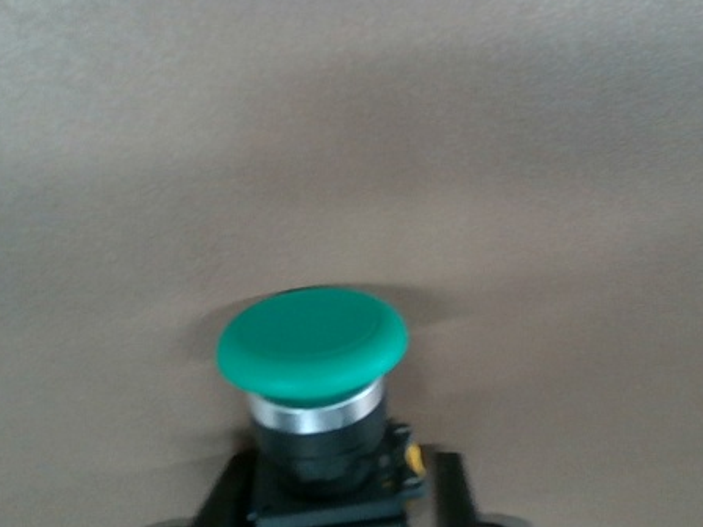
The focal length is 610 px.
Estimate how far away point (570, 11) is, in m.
0.129
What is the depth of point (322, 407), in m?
0.116
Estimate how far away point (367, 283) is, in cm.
14.2
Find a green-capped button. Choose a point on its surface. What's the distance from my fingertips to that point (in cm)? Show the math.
Where the fingertips would meet: pixel (348, 487), depth: about 16.4 cm
Green-capped button: pixel (309, 345), depth: about 11.8 cm
Forward = object depth - fingertip depth = 11.8 - 16.4 = -4.6 cm
Right of the fingertips: about -0.4 cm
Down from the fingertips: about -4.5 cm
Distance = sqrt(forward^2 + right^2 + down^2) = sqrt((-4.6)^2 + (-0.4)^2 + (-4.5)^2) = 6.4 cm
